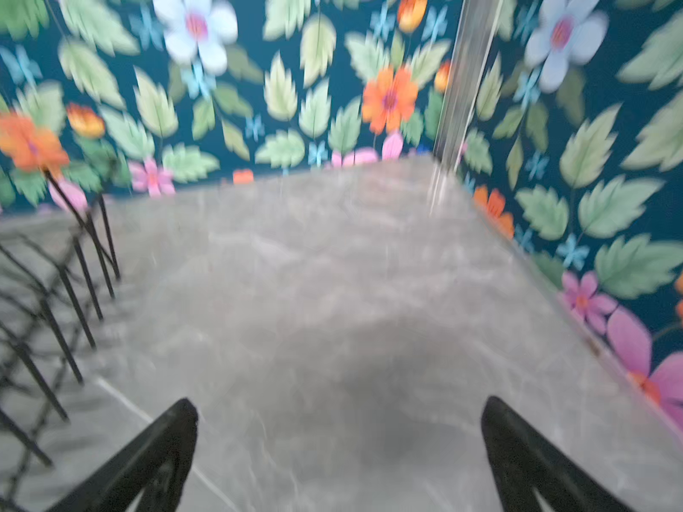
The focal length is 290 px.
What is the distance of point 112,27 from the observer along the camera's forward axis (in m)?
0.295

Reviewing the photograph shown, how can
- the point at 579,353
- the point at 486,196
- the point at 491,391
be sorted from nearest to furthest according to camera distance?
1. the point at 491,391
2. the point at 579,353
3. the point at 486,196

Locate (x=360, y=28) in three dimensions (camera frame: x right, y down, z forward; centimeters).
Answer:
(2.3, -26.1, 34.8)

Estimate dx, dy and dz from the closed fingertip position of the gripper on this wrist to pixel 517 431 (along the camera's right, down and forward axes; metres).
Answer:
(0.049, -0.006, -0.019)

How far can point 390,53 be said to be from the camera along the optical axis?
373mm

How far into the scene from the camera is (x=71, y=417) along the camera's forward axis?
219 mm

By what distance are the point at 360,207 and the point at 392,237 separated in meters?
0.065

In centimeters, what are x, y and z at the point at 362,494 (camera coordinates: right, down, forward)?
(1.3, 14.6, 19.2)

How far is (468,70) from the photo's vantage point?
399 millimetres

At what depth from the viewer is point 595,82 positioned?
27.1 cm

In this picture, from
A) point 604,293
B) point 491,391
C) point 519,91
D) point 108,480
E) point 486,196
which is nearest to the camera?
point 108,480

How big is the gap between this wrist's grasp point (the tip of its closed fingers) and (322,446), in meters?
0.138

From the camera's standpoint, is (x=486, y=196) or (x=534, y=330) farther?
(x=486, y=196)

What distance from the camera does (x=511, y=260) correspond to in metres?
0.324

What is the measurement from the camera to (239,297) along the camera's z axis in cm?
29.3

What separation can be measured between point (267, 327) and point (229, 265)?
0.302 feet

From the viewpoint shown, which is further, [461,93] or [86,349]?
[461,93]

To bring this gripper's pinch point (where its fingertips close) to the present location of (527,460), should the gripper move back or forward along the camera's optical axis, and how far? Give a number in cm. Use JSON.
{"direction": "back", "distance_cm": 2.4}

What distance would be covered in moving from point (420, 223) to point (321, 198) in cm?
13.8

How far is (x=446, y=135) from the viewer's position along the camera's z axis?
45.7cm

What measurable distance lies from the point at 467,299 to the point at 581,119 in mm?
197

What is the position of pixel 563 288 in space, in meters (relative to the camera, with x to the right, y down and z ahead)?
(0.240, 0.033, 0.322)

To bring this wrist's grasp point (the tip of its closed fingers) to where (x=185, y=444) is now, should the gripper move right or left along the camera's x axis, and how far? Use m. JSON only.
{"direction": "left", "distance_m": 0.050}

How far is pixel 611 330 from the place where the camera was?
0.281m

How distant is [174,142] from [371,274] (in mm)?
319

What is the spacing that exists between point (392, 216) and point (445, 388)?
0.664 ft
